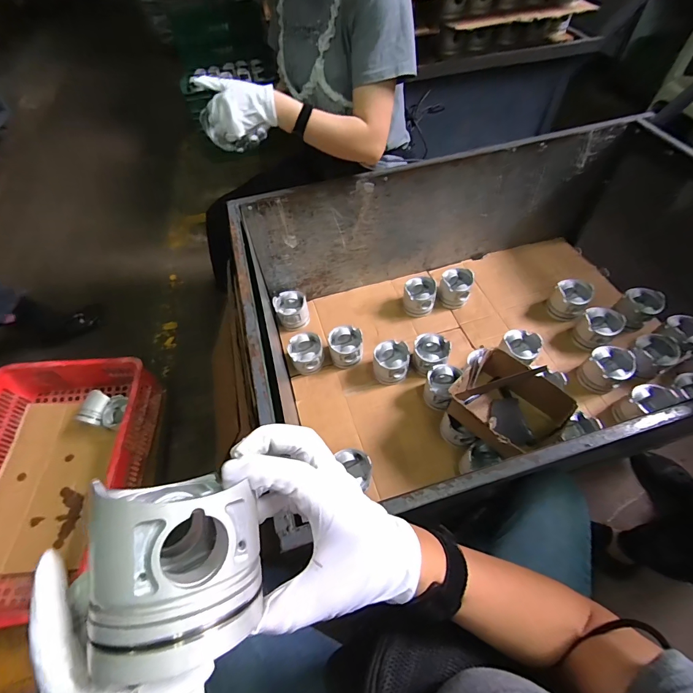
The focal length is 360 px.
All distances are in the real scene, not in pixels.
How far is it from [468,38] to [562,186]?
0.606 meters

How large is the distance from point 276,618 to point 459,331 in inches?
35.68

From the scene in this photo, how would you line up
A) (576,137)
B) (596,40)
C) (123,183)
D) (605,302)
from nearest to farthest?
(576,137) → (605,302) → (596,40) → (123,183)

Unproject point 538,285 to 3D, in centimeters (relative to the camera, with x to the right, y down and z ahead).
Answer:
(57.3, -18.2, 107.6)

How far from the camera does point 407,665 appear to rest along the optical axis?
0.285 metres

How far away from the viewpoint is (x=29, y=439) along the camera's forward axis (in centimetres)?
105.5

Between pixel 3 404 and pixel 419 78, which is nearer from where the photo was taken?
pixel 3 404

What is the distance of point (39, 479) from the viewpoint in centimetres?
101.0

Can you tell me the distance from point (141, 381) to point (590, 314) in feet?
4.034

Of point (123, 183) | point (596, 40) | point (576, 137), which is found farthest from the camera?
point (123, 183)

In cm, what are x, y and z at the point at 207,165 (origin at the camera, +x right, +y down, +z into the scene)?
(-84.4, -110.2, 219.4)

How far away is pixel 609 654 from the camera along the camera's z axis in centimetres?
25.8

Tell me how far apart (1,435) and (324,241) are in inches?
41.48

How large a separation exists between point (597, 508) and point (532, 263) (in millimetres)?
731

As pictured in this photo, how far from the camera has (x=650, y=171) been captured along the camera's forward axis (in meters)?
0.963

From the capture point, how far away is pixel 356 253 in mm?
1027

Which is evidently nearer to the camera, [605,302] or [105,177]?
[605,302]

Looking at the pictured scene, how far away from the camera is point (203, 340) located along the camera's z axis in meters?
1.652

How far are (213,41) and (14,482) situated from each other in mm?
2199

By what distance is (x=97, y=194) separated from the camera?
7.067ft

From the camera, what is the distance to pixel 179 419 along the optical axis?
1350mm

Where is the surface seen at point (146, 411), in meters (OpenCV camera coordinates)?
(-0.578, 0.187, 1.045)

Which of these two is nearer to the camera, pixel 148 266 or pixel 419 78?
pixel 419 78
